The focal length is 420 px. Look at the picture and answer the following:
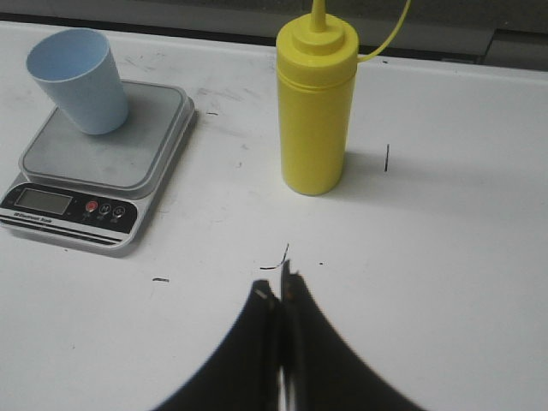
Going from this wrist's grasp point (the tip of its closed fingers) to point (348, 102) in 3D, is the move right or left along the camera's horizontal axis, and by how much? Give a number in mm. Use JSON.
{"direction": "right", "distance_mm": 59}

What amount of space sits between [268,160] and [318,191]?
0.07 metres

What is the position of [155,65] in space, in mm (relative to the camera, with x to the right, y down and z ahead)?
(-152, -171, 558)

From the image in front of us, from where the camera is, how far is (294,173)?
0.41 meters

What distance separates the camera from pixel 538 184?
16.82 inches

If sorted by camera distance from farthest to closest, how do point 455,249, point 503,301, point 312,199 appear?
point 312,199, point 455,249, point 503,301

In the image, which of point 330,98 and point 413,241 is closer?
point 330,98

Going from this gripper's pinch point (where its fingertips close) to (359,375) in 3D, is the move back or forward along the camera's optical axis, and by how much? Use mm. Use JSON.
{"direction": "back", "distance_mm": 47}

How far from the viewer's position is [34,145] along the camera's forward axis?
1.445 feet

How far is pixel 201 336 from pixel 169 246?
0.308ft

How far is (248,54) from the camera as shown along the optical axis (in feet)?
1.84

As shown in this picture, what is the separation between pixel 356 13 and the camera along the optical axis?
50.8cm

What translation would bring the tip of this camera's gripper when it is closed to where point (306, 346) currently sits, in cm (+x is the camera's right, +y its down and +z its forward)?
(0.4, -0.4, -3.8)

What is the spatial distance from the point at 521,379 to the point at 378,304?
0.12 meters

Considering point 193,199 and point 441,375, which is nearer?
point 441,375

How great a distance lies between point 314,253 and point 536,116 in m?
0.30

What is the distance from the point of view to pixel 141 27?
599 mm

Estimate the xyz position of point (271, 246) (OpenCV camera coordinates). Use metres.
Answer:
(0.000, 0.049, 0.404)

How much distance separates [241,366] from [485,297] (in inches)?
13.88

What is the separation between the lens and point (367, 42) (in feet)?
1.78

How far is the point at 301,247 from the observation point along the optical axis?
0.40 m

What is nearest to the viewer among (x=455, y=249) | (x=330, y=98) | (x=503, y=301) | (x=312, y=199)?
(x=330, y=98)

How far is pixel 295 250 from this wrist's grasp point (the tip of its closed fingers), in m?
0.28

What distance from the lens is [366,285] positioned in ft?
1.24

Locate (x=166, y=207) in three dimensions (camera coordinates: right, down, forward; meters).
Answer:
(-0.107, 0.012, 0.431)

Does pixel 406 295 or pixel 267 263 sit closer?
pixel 406 295

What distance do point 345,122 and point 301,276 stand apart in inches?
5.64
